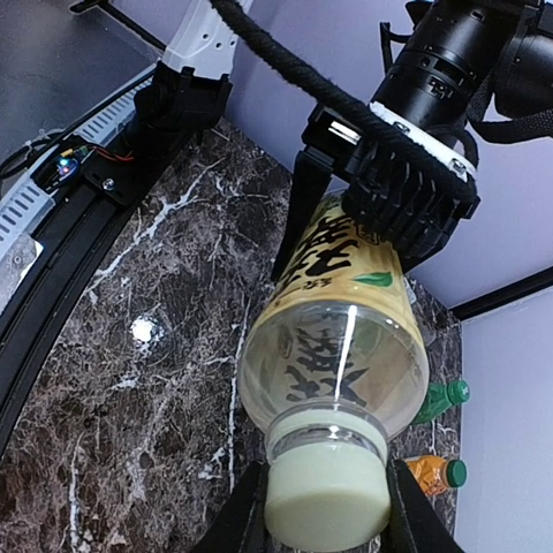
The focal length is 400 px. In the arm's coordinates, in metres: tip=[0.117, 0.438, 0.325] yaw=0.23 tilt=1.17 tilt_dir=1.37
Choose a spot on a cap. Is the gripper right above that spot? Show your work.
Cap: pixel (328, 504)
Where the gripper would land: (328, 478)
Offset right in the image ≈ -0.014 m
Offset up in the image ≈ -0.006 m
Image right, in the arm's axes = (cos(yaw), sin(yaw)) = (cos(0.23), sin(0.23)) = (0.974, 0.228)
Image up, in the arm's axes = (-sin(yaw), cos(yaw)) = (-0.228, 0.974)
Move = offset right × image right + offset up × image up = -0.014 × (0.974, 0.228) + (-0.006) × (-0.228, 0.974) = (-0.012, -0.009) m
New position = tip + move = (0.117, 0.438) + (-0.012, -0.009) = (0.105, 0.429) m
Length of the move = √((-0.012)² + (-0.009)²) = 0.015 m
Lined up (within 0.02 m)? 0.015 < 0.02, so yes
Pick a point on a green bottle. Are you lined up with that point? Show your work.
Green bottle: pixel (444, 396)
Where the gripper would land: (328, 478)
Offset right in the image ≈ 0.381 m
Offset up in the image ≈ 0.114 m
Image right, in the arm's axes = (cos(yaw), sin(yaw)) = (cos(0.23), sin(0.23)) = (0.974, 0.228)
Image up, in the arm's axes = (-sin(yaw), cos(yaw)) = (-0.228, 0.974)
Move = offset right × image right + offset up × image up = 0.381 × (0.974, 0.228) + 0.114 × (-0.228, 0.974) = (0.345, 0.198) m
New position = tip + move = (0.117, 0.438) + (0.345, 0.198) = (0.462, 0.636) m
Length of the move = √(0.345² + 0.198²) = 0.398 m
Lined up (within 0.02 m)? 0.398 ≥ 0.02, so no
